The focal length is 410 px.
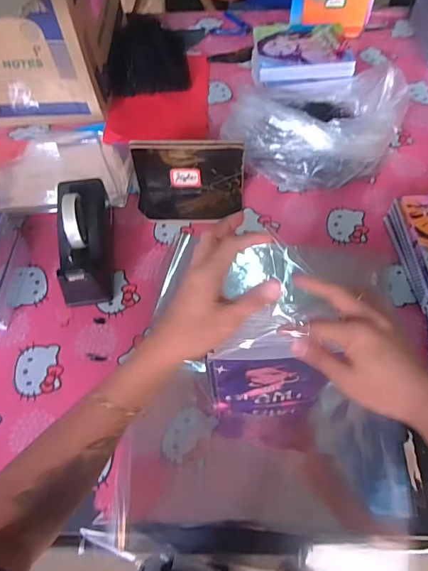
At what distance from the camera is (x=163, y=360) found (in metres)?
0.37

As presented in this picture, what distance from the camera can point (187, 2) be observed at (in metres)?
2.31

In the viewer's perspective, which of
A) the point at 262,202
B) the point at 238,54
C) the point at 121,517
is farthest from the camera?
the point at 238,54

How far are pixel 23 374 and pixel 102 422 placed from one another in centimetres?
33.7

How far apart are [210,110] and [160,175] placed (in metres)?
0.28

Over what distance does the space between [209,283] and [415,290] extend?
18.03 inches

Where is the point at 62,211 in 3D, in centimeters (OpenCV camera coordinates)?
(-23.7, -11.5, 64.8)

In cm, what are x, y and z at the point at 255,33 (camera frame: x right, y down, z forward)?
(9.4, -57.9, 94.0)

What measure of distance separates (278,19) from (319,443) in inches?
42.45

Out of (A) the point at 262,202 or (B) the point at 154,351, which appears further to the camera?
(A) the point at 262,202

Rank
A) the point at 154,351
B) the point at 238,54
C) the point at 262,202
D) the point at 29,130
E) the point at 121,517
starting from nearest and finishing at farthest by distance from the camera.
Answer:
the point at 154,351, the point at 121,517, the point at 262,202, the point at 29,130, the point at 238,54

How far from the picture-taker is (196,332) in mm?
372

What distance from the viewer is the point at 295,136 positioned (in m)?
0.72

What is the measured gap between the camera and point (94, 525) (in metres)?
0.54

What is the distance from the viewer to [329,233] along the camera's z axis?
2.486 ft

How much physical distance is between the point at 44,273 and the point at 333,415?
1.941 feet

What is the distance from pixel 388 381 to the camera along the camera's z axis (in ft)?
1.14

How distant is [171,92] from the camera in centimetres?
97.7

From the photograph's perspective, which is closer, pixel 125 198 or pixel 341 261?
pixel 341 261

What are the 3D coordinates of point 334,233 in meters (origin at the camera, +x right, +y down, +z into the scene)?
(0.222, -0.096, 0.757)

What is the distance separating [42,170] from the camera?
1.09 metres

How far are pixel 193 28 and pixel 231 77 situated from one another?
8.77 inches
